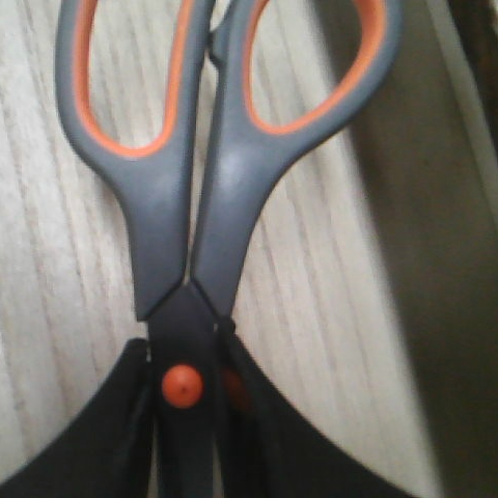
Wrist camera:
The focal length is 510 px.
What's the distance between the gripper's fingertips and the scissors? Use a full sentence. Measured at the fingertips, my distance to the scissors is 0.009 metres.
